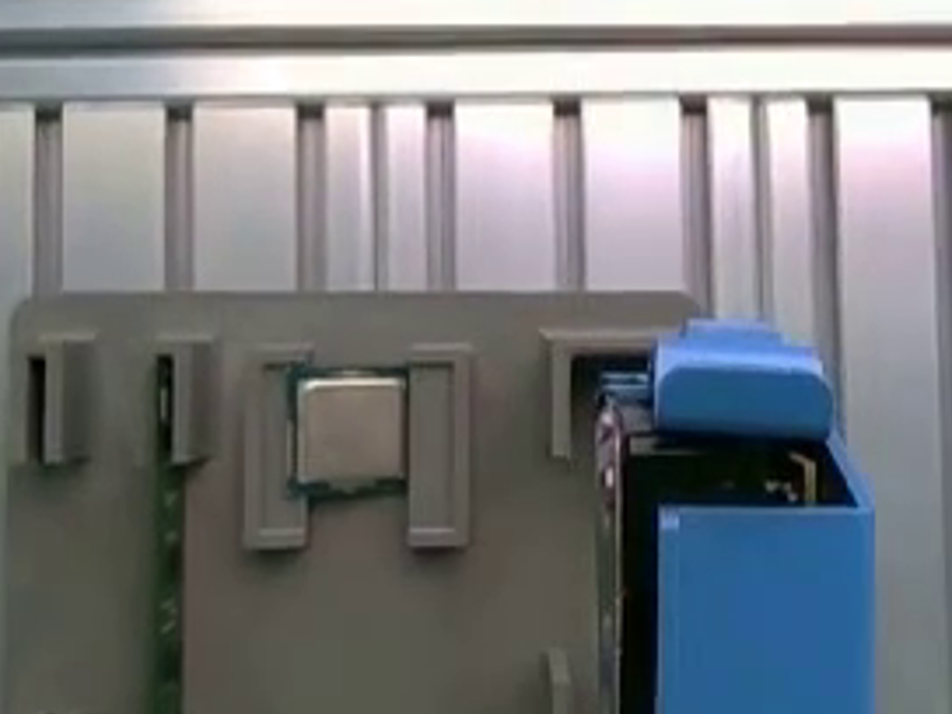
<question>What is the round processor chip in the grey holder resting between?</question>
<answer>The chip is square, not round, and it sits between two raised grey brackets.</answer>
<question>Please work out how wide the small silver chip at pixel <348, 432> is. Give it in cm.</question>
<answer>3.2 cm</answer>
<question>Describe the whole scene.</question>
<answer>A grey fixture with raised slots and brackets lies on a silver metal surface with long parallel grooves. A square silver-topped chip sits between two brackets, and a narrow green board stands in a slot to its left. On the right, a blue plastic housing surrounds a dark part.</answer>
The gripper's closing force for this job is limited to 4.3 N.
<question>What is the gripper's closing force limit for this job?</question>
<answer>4.3 N</answer>
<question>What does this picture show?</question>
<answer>A grey holder on a ribbed metal surface carries a square processor chip and a thin green circuit board, with a blue plastic part at the right.</answer>
